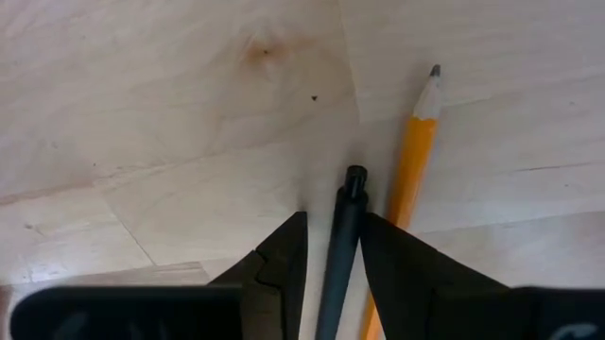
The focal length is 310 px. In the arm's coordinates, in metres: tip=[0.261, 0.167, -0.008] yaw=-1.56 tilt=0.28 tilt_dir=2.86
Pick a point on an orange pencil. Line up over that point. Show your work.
Orange pencil: at (408, 170)
Spot straight below the gripper: (333, 223)
Gap right in the picture ~ 0.020 m
Gap up in the picture ~ 0.027 m
Picture right, in the arm's axes = (cos(yaw), sin(yaw)) = (cos(-1.56), sin(-1.56)) = (0.011, -1.000)
Picture up, in the arm's axes = (-sin(yaw), cos(yaw)) = (1.000, 0.011)
Move = gap right * picture right + gap up * picture up = 0.020 * (0.011, -1.000) + 0.027 * (1.000, 0.011) = (0.027, -0.020) m
New position = tip + move = (0.261, 0.167) + (0.027, -0.020) = (0.288, 0.147) m
Distance to move = sqrt(0.027**2 + (-0.020)**2) = 0.034 m
Lined up already (within 0.02 m)? 0.034 >= 0.02, so no
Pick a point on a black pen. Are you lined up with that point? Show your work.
Black pen: at (339, 255)
Spot straight below the gripper: (333, 223)
Gap right in the picture ~ 0.003 m
Gap up in the picture ~ -0.008 m
Picture right, in the arm's axes = (cos(yaw), sin(yaw)) = (cos(-1.56), sin(-1.56)) = (0.011, -1.000)
Picture up, in the arm's axes = (-sin(yaw), cos(yaw)) = (1.000, 0.011)
Move = gap right * picture right + gap up * picture up = 0.003 * (0.011, -1.000) + (-0.008) * (1.000, 0.011) = (-0.008, -0.003) m
New position = tip + move = (0.261, 0.167) + (-0.008, -0.003) = (0.253, 0.164) m
Distance to move = sqrt((-0.008)**2 + (-0.003)**2) = 0.009 m
Lined up (within 0.02 m)? 0.009 < 0.02, so yes
